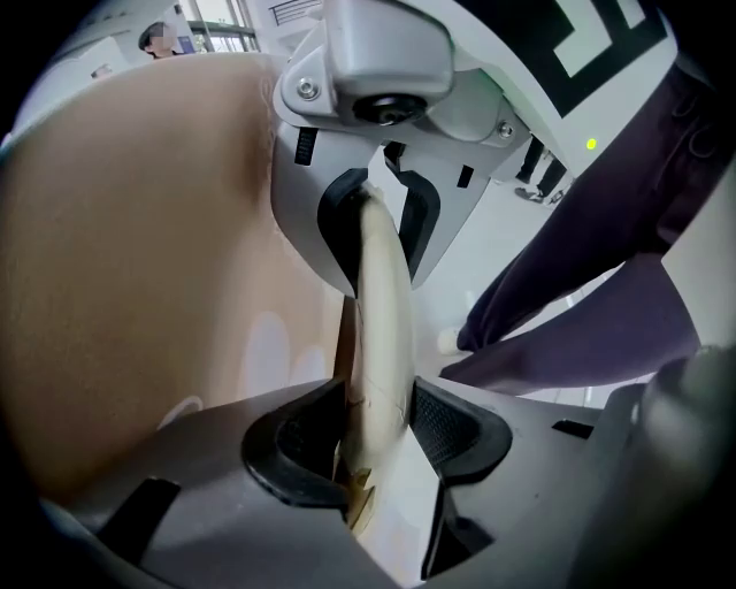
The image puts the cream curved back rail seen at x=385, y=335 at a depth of 7.8 centimetres.
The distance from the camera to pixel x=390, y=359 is 7.5 centimetres.
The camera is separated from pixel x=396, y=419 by 7.0 centimetres.
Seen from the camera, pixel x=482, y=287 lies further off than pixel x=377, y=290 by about 69.7 centimetres.
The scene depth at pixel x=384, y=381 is 7.1 centimetres.
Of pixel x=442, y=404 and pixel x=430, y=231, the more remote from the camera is pixel x=430, y=231.
